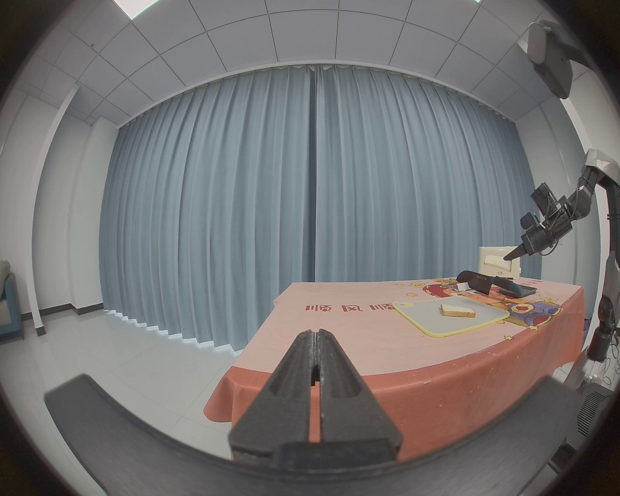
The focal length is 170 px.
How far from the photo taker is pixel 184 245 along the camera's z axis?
4.156 ft

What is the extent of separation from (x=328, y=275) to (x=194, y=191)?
1.345 metres

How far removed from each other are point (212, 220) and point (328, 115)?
52.51 inches

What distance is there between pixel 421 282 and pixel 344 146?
1120 millimetres

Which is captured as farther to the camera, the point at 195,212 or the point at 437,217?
the point at 195,212

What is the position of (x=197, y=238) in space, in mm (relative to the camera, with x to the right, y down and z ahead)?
(-944, -93, 1261)

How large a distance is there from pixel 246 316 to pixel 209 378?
553 millimetres

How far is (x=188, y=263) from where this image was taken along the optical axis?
1.268m

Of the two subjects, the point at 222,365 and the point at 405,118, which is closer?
the point at 222,365

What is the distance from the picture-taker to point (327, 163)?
1.205 meters

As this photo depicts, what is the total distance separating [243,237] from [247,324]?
0.711 metres

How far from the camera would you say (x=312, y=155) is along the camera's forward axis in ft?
3.997

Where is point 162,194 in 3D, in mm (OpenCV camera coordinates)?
(-1407, -523, 1252)

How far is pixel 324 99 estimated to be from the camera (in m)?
1.184

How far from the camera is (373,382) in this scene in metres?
0.154

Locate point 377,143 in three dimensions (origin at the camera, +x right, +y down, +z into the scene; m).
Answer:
(0.562, -0.874, 1.193)

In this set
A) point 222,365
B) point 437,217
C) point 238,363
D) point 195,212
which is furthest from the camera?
point 195,212

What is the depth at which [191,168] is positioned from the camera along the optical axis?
126.0 cm

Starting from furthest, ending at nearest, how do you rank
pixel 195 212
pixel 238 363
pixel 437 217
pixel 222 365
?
pixel 195 212
pixel 437 217
pixel 222 365
pixel 238 363

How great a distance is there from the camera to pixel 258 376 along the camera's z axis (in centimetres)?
17.0

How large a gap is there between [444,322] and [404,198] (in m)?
1.171

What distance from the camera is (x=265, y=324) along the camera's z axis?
320 mm
